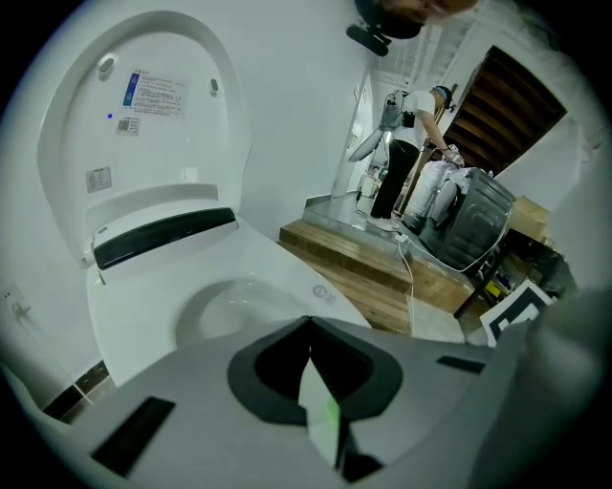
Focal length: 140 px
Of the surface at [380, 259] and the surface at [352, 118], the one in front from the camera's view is the surface at [380, 259].
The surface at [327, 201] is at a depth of 1.82 m.
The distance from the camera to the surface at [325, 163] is 1.35 m.
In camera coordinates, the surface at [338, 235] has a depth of 1.16 m.
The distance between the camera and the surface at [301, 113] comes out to 0.70 m.
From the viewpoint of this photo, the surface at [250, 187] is 0.65 m away.
